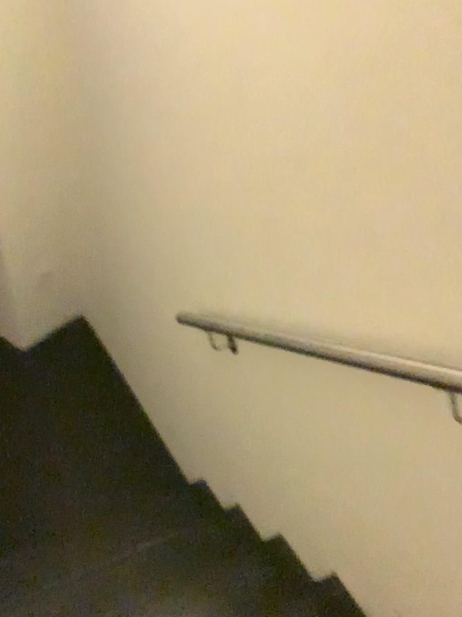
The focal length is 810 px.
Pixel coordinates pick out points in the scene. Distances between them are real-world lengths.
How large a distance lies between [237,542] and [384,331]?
1293 millimetres

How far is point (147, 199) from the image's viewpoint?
278 cm

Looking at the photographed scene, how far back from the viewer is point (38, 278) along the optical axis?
3.73 metres

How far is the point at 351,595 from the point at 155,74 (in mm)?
1589

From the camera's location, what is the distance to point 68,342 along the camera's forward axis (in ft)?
13.1

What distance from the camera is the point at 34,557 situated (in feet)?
9.52

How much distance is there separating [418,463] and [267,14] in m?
1.00

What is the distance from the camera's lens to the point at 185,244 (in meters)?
2.59

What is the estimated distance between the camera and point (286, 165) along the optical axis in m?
1.86

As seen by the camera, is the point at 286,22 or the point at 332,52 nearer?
the point at 332,52

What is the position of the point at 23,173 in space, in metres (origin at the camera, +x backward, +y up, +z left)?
(-3.41, 0.57, 0.88)

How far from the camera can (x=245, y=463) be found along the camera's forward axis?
105 inches

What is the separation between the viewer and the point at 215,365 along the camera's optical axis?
2.66 m

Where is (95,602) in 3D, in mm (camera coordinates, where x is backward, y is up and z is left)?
(-2514, -938, 433)

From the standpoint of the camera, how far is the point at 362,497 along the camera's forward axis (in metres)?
2.01

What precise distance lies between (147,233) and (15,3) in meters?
1.01

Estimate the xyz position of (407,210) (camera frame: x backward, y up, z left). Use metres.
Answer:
(-1.52, 0.18, -0.32)

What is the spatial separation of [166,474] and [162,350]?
0.57m

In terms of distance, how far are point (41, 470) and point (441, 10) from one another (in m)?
2.62
